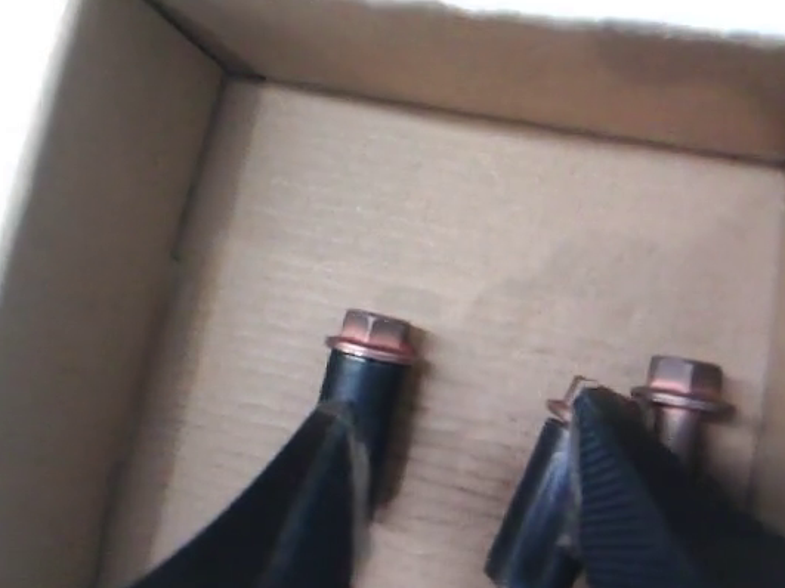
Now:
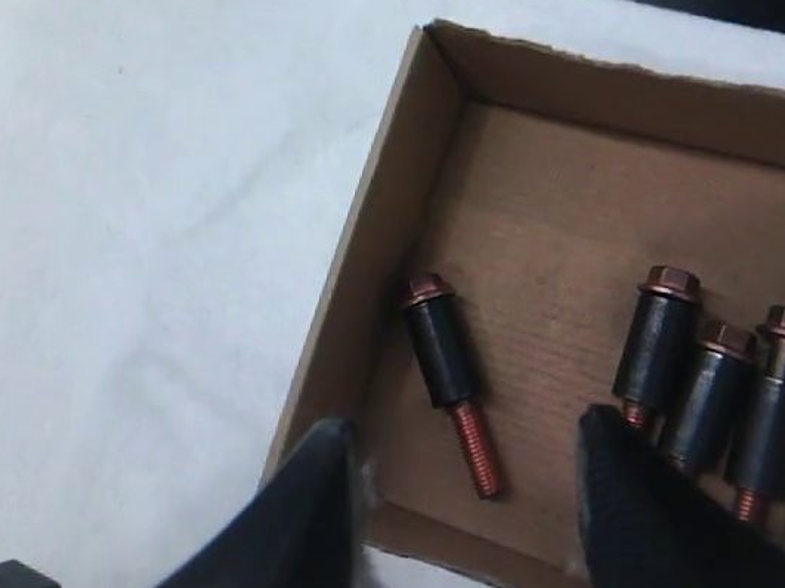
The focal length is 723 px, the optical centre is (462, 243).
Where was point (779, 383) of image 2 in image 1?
hidden
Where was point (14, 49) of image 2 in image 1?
out of view
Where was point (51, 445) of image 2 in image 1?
out of view
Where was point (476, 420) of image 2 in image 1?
hidden
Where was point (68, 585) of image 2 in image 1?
out of view
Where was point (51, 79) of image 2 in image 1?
out of view
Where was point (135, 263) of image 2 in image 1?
out of view
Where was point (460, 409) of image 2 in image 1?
hidden
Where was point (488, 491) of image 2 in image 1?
out of view
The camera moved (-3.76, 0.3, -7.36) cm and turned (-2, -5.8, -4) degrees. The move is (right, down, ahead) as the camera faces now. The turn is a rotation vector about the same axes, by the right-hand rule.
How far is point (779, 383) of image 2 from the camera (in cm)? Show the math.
Same point in image 1: hidden, so can't triangulate
Depth by eye ≈ 22.7 cm
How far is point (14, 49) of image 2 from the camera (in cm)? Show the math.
Same point in image 1: out of view, so can't triangulate
Depth by eye ≈ 31.0 cm
